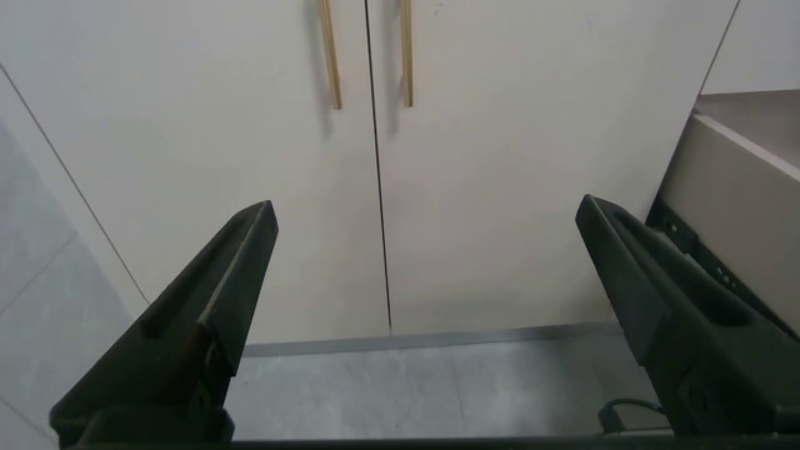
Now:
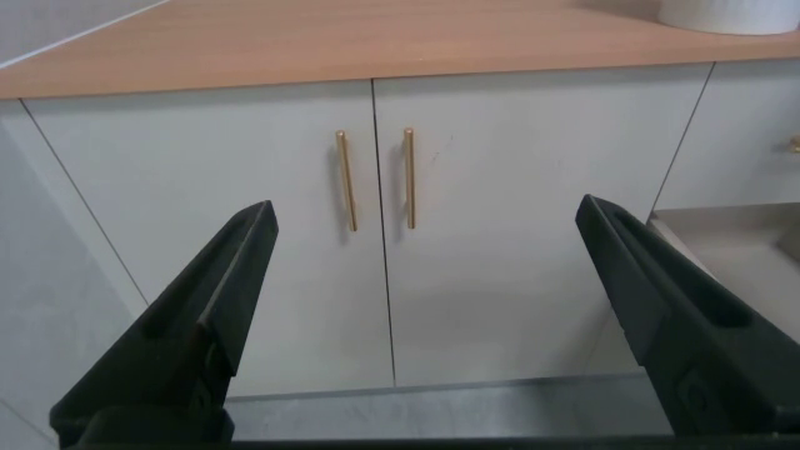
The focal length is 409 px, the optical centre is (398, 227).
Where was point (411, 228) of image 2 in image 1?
[408, 107]
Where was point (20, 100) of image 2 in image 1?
out of view
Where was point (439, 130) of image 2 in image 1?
out of view
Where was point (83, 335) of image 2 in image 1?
[8, 240]
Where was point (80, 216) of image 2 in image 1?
[2, 88]
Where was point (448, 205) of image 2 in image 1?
[452, 83]
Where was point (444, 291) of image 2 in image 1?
[447, 207]
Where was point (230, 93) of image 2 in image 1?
out of view
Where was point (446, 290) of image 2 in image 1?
[450, 205]
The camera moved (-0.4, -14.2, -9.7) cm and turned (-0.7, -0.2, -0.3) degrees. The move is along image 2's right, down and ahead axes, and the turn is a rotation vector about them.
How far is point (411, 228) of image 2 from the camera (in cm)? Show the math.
Same point in image 1: (408, 107)
Lens distortion: small
With the camera's turn undone = (408, 107) rotated by (0.7, 0.2, 0.3) degrees = (410, 102)
Shift in y = 102 − 228 = -126 px
Pixels from centre = 102 − 227 = -125 px
Depth = (focal length × move down − pixels from centre × move ahead) ÷ shift = (409 × (-14.2) − (-125) × (-9.7)) ÷ (-126) = (-5807.8 − 1212.5) ÷ (-126) = -7020.3 ÷ (-126) = 55.7 cm
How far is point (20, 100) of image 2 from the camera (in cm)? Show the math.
Same point in image 1: out of view, so can't triangulate
Estimated depth ≈ 43.6 cm
